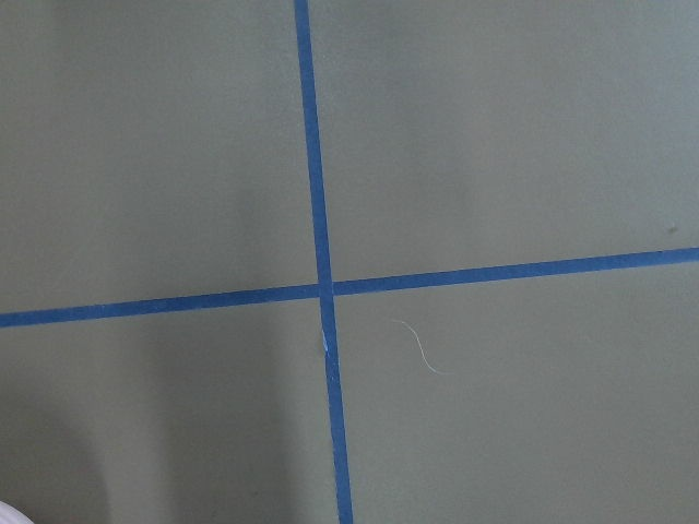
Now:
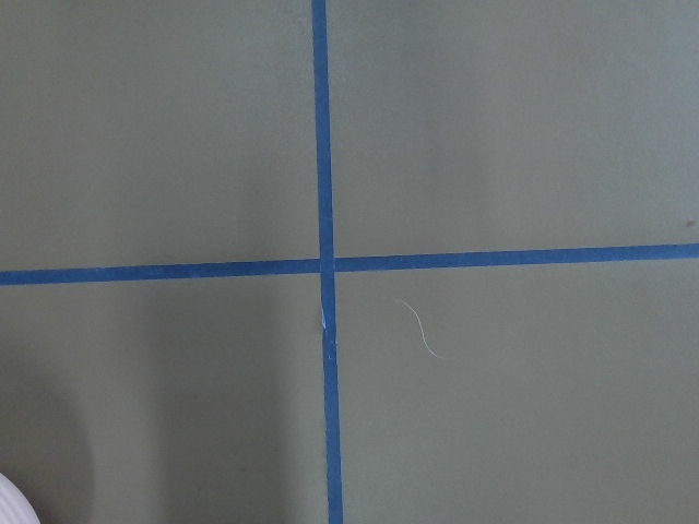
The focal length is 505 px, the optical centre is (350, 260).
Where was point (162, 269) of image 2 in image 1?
[165, 302]
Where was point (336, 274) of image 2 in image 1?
[335, 298]
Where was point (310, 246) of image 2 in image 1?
[308, 271]
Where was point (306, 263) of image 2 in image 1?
[305, 289]
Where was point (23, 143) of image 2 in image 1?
[25, 188]
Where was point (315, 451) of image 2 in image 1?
[323, 471]
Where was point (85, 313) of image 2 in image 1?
[93, 349]
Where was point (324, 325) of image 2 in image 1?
[326, 348]
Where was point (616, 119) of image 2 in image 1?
[595, 134]
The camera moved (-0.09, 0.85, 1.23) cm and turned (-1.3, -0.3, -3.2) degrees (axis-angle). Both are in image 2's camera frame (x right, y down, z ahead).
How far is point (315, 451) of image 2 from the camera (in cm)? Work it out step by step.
In image 1: (323, 471)
Lens distortion: small
Without the rotation = (323, 471) rotated by (1.3, 0.3, 3.2) degrees = (315, 456)
Disparity in y = 456 − 451 = 5 px, too small to triangulate
Depth by eye ≈ 35.1 cm
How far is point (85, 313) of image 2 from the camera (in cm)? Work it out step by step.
In image 1: (93, 349)
Lens distortion: small
Without the rotation = (93, 349) rotated by (1.3, 0.3, 3.2) degrees = (93, 323)
Disparity in y = 323 − 313 = 10 px
Pixels from centre = 323 − 260 = 63 px
Depth = (focal length × move down − pixels from centre × move ahead) ÷ disparity = (505 × 0.85 − 63 × 1.23) ÷ 10 = (429.25 − 77.49) ÷ 10 = 351.76 ÷ 10 = 35.2 cm
